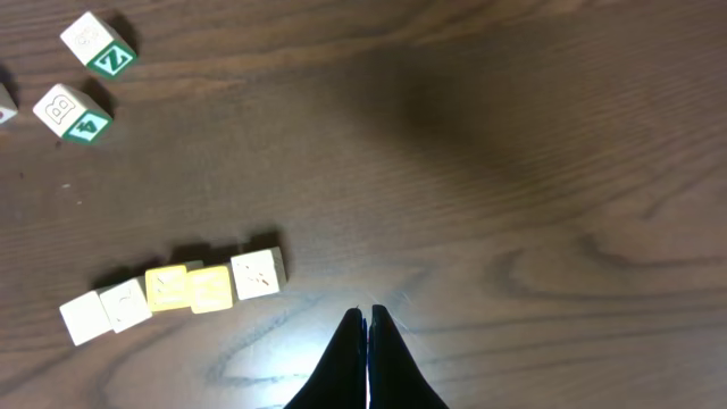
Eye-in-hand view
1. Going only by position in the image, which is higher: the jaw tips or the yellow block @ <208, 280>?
the yellow block @ <208, 280>
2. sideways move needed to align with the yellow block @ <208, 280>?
10.9 centimetres to the left
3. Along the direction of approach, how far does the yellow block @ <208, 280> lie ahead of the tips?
roughly 14.2 centimetres
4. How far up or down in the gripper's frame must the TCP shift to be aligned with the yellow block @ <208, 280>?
8.7 centimetres down
